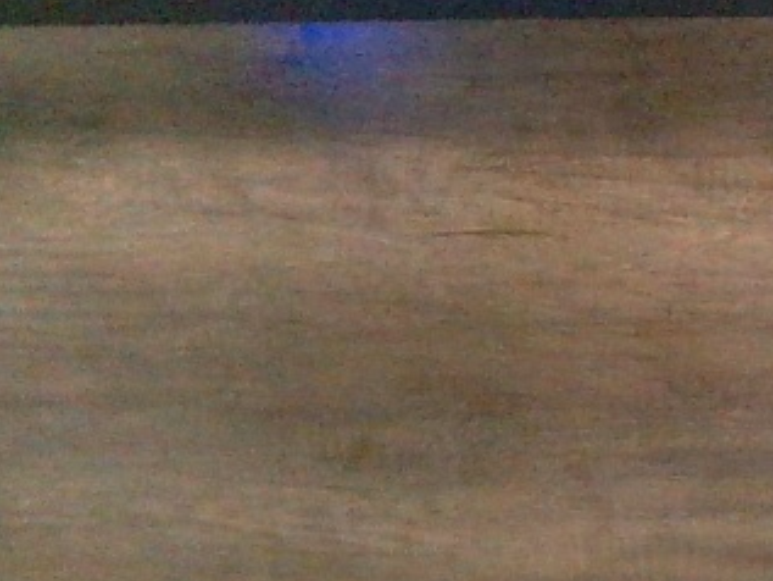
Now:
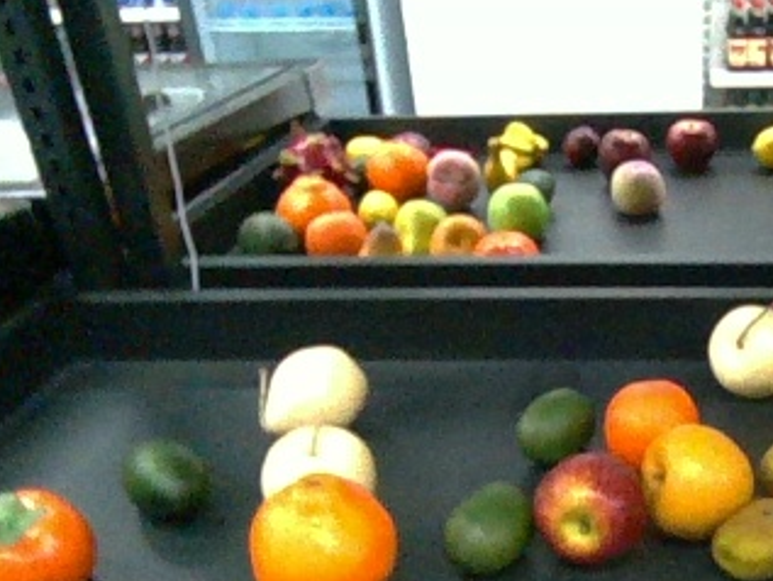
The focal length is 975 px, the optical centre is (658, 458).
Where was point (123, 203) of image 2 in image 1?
hidden
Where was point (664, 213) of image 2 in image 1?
hidden
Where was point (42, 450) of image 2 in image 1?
hidden
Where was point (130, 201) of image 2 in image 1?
hidden
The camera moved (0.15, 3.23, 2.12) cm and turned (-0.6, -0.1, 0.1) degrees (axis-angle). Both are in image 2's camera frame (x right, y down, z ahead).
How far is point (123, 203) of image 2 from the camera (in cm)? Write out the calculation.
Match in image 1: hidden, so can't triangulate
Depth: about 97.5 cm
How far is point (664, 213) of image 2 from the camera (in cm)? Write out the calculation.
Match in image 1: hidden, so can't triangulate
Depth: about 161.3 cm
